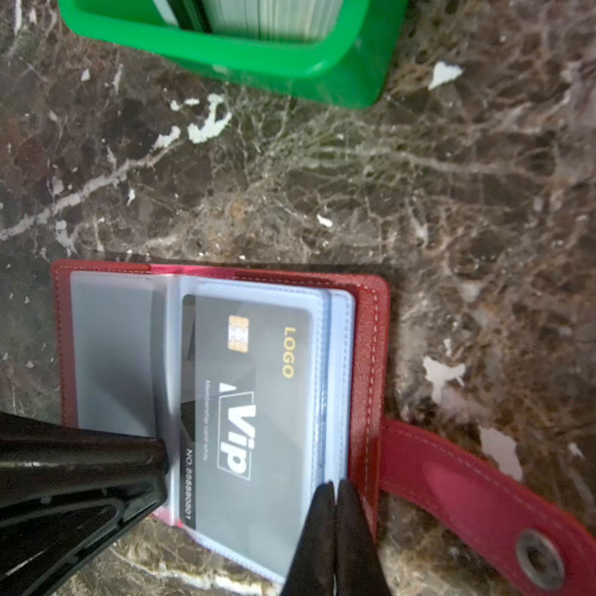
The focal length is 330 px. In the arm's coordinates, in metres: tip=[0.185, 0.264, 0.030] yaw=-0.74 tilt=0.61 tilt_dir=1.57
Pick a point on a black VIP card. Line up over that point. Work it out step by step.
Black VIP card: pixel (252, 392)
Where the gripper would land: (354, 469)
Offset right in the image ~ -0.032 m
Offset up in the image ~ 0.023 m
Image right, in the arm's axes = (cos(yaw), sin(yaw)) = (cos(-0.74), sin(-0.74)) = (0.738, -0.674)
Image up, in the arm's axes = (-sin(yaw), cos(yaw)) = (0.674, 0.738)
Move = offset right * image right + offset up * image up = -0.032 * (0.738, -0.674) + 0.023 * (0.674, 0.738) = (-0.008, 0.039) m
Target = tip + move = (0.185, 0.264) + (-0.008, 0.039) = (0.177, 0.303) m
Distance to move = sqrt((-0.008)**2 + 0.039**2) = 0.040 m
Lined up to begin with (within 0.02 m)? 0.040 >= 0.02, so no
